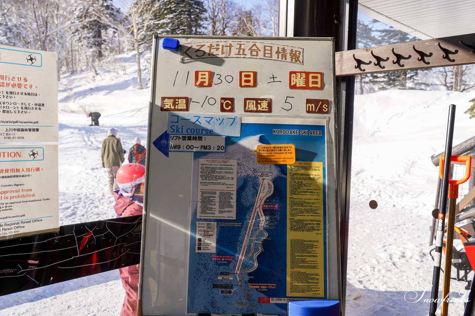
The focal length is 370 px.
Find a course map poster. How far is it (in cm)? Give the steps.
Location: (263, 221)
Edges: (237, 312), (291, 119)
Apparent span = sqrt((291 - 237)^2 + (312 - 119)^2) = 200 px
Real span: about 70.7 cm
Distance = focal length * real span / apparent span = 370 * 70.7 / 200 = 130.8 cm
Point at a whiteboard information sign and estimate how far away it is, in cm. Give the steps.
Location: (240, 177)
Edges: (230, 313), (251, 38)
Apparent span = sqrt((251 - 230)^2 + (313 - 38)^2) = 276 px
Real span: about 98.3 cm
Distance = focal length * real span / apparent span = 370 * 98.3 / 276 = 131.8 cm
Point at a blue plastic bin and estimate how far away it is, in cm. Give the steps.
Location: (314, 308)
Edges: (288, 308), (339, 307)
Apparent span = sqrt((339 - 288)^2 + (308 - 307)^2) = 51 px
Real span: about 16.7 cm
Distance = focal length * real span / apparent span = 370 * 16.7 / 51 = 121.2 cm
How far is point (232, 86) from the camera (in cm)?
133.7
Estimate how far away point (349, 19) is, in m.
1.843
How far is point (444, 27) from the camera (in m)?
1.896
